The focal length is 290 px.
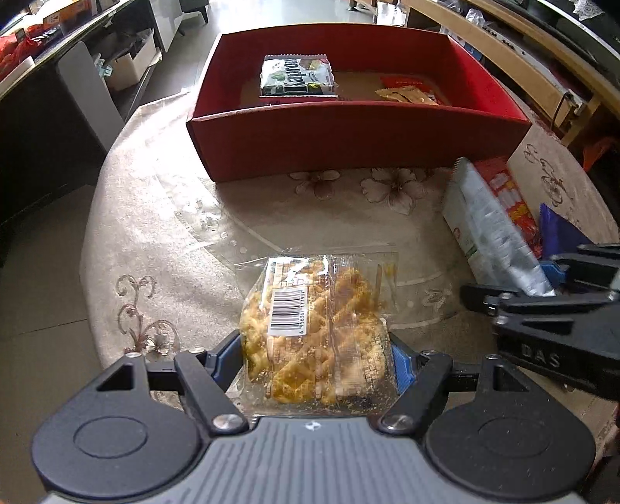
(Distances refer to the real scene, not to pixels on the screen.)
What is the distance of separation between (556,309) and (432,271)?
0.10 metres

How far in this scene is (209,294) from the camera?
0.599 ft

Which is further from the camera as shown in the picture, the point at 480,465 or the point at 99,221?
the point at 99,221

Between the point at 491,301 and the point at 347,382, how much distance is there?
0.10 m

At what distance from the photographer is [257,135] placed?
0.18 metres

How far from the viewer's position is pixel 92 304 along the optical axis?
179 millimetres

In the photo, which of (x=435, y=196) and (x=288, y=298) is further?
(x=435, y=196)

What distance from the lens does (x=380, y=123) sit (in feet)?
0.58

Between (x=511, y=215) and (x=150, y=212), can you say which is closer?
(x=511, y=215)

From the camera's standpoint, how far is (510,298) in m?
0.12

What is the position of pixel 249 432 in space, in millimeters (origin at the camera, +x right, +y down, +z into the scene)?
(-15, 37, 57)

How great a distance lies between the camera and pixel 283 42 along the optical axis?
0.24m

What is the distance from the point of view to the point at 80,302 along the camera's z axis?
1.406 ft

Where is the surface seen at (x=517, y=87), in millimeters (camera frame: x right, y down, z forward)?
(462, -413, 433)

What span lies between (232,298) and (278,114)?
0.398 ft

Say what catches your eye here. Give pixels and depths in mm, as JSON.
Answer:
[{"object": "red box", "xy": [360, 139], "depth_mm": 190}, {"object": "floral tablecloth", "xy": [174, 216], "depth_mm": 206}, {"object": "green-and-white packet", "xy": [296, 76], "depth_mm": 183}]

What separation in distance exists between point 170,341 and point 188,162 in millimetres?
154

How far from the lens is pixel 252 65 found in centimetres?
25.8
